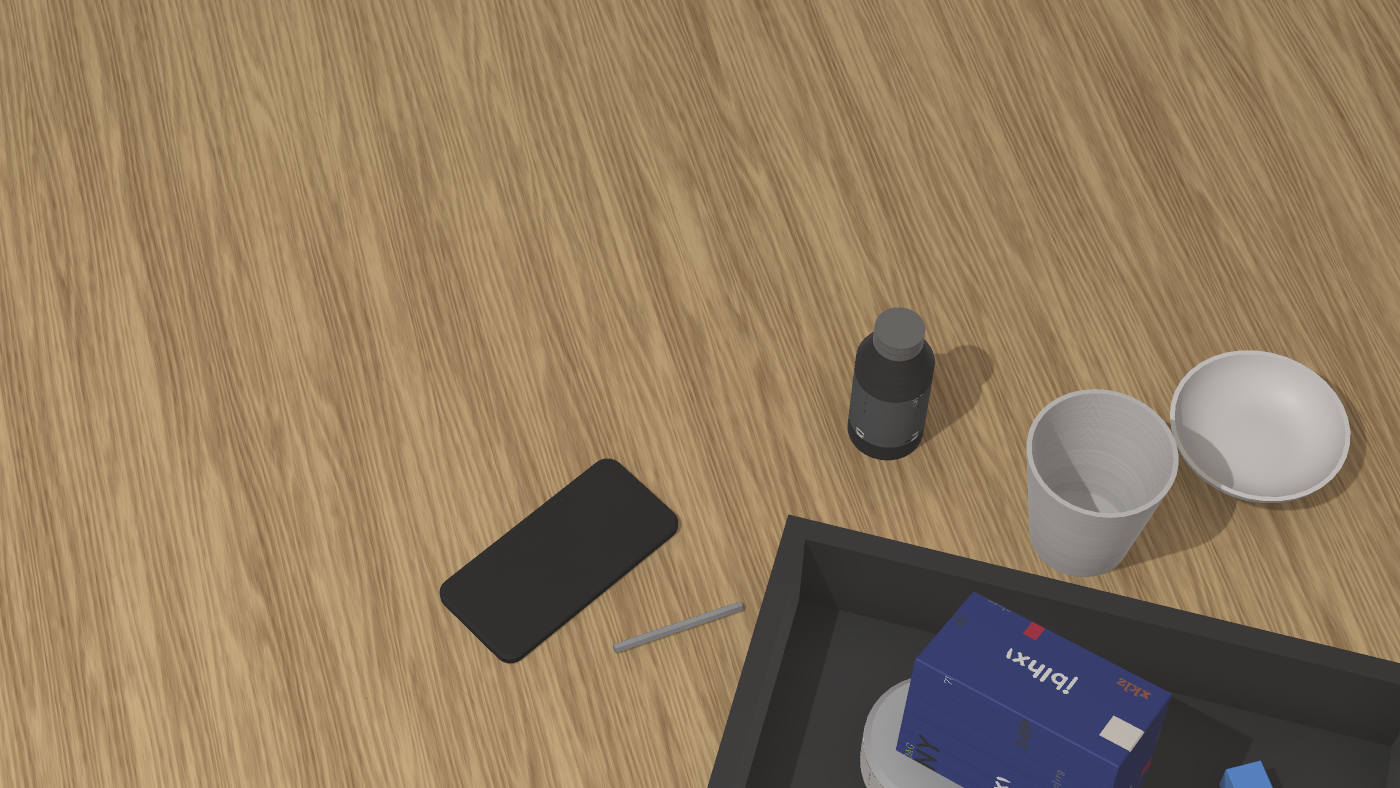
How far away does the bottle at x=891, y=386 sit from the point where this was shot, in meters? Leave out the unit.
1.46

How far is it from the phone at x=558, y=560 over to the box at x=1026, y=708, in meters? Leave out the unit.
0.32

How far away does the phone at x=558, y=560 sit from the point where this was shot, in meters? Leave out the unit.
1.47

